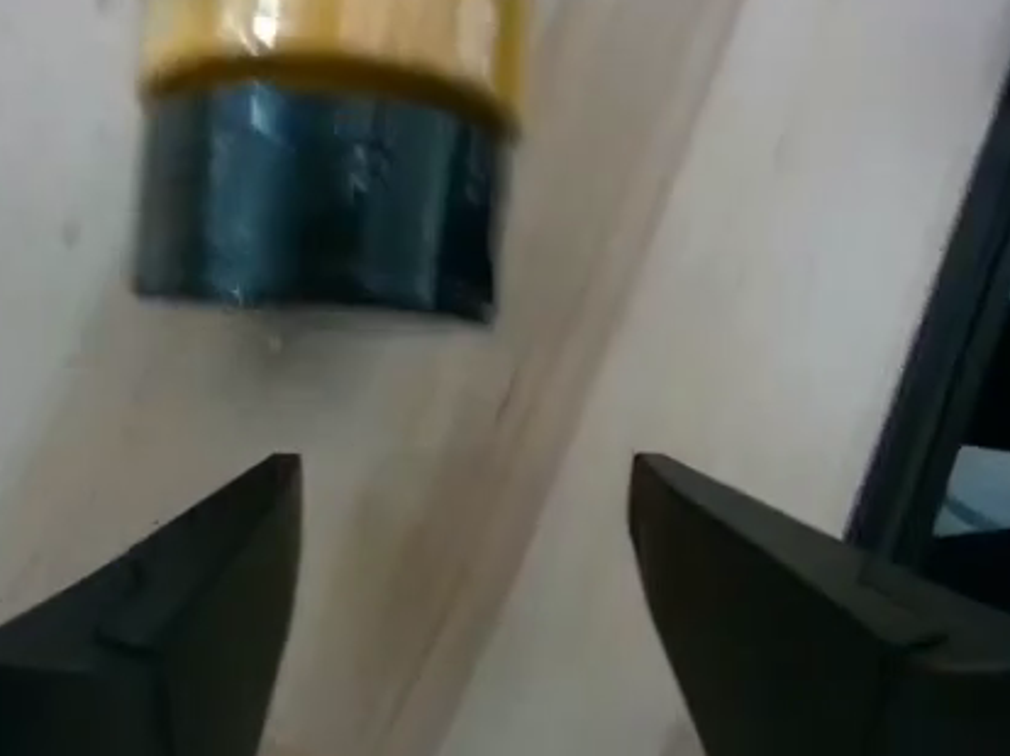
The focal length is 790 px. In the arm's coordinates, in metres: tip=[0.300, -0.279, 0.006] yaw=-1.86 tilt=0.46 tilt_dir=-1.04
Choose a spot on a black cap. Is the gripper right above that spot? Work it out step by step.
Black cap: pixel (320, 191)
Going straight down, the gripper lands at: (422, 462)
Gap right in the image ≈ -0.026 m
Gap up in the image ≈ 0.035 m
Image right, in the arm's axes = (cos(yaw), sin(yaw)) = (cos(-1.86), sin(-1.86)) = (-0.285, -0.958)
Image up, in the arm's axes = (-sin(yaw), cos(yaw)) = (0.958, -0.285)
Move = gap right · image right + gap up · image up = -0.026 · (-0.285, -0.958) + 0.035 · (0.958, -0.285) = (0.041, 0.015) m
New position = tip + move = (0.300, -0.279) + (0.041, 0.015) = (0.341, -0.264) m
Distance to move = √(0.041² + 0.015²) = 0.044 m
Lined up (within 0.02 m)? 0.044 ≥ 0.02, so no
